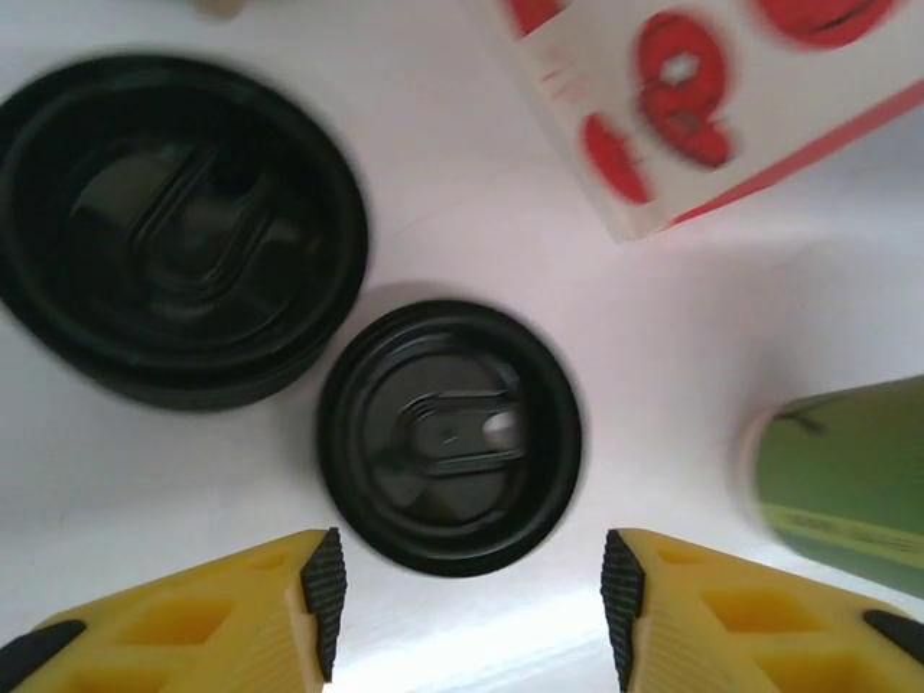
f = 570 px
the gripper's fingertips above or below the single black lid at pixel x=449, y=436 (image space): Below.
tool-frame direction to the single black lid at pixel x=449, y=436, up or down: Down.
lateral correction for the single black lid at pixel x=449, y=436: Left by 0.7 centimetres.
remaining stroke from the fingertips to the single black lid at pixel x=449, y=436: 10.0 centimetres.
